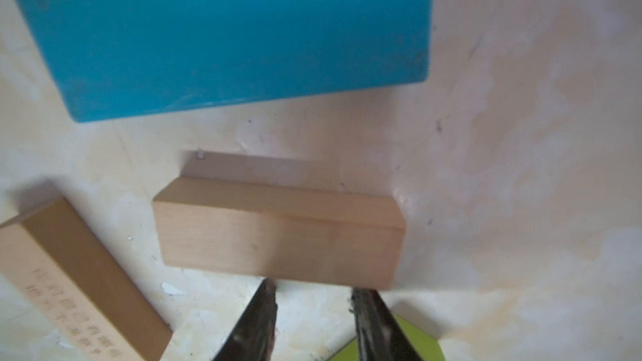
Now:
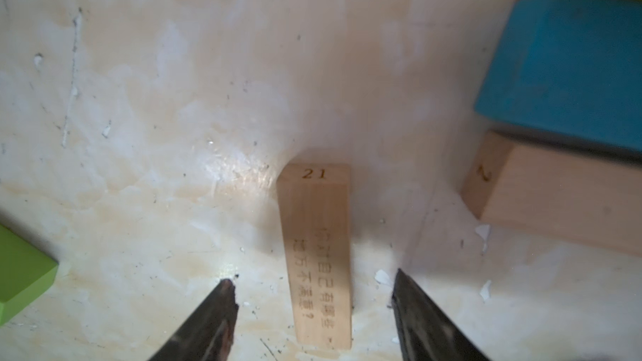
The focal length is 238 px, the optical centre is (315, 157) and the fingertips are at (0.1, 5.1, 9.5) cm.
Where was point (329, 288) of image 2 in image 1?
[88, 321]
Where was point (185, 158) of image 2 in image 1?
out of view
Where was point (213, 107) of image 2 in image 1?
out of view
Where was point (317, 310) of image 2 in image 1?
[96, 344]
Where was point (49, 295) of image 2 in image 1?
out of view
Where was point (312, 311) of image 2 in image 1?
[94, 346]
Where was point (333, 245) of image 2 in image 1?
[56, 281]
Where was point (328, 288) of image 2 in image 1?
[87, 321]
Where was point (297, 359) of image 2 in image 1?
out of view
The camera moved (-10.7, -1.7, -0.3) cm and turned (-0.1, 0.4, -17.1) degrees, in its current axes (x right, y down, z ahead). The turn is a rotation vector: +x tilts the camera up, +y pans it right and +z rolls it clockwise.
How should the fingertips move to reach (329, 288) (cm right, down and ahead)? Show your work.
Same point in image 1: (88, 321)
Lens distortion: small
With the camera's turn undone = (88, 321) rotated by (0.1, -0.4, 17.1) degrees = (47, 247)
Shift in x = 47 - 329 = -282 px
Pixels from centre = 47 - 315 = -268 px
Depth = (focal length · move right - pixels from centre · move ahead) / shift = (238 · (-10.7) - (-268) · (-0.3)) / (-282) = (-2546.6 - 80.4) / (-282) = -2627 / (-282) = 9.3 cm
Right of the camera ≈ 0.5 cm
Down from the camera ≈ 4.8 cm
Offset = (right, down, depth) - fingertips = (0.5, 4.8, 9.3) - (0.1, 5.1, 9.5) = (0.4, -0.3, -0.2) cm
Between the fingers? yes
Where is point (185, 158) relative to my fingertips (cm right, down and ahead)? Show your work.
Same point in image 1: out of view, so can't triangulate
Depth by eye ≈ 10.1 cm
Right of the camera = (x - centre x) · depth / focal length = (185 - 315) · 10.1 / 238 = -5.5 cm
Down from the camera = (y - centre y) · depth / focal length = (158 - 157) · 10.1 / 238 = 0.0 cm
Offset = (right, down, depth) - fingertips = (-5.5, 0.0, 10.1) - (0.1, 5.1, 9.5) = (-5.6, -5.1, 0.6) cm
Between the fingers? no
